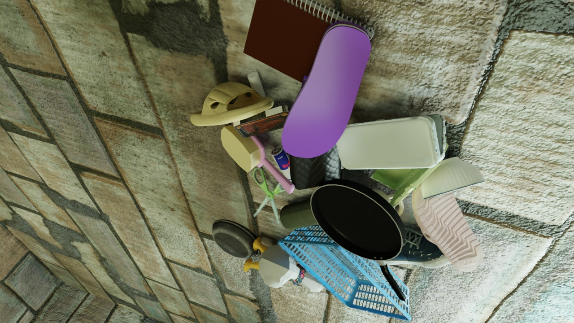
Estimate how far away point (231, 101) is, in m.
0.838
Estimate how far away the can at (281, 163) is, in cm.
101.7
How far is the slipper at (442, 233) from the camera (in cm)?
91.1
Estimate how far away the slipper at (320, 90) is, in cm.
75.6
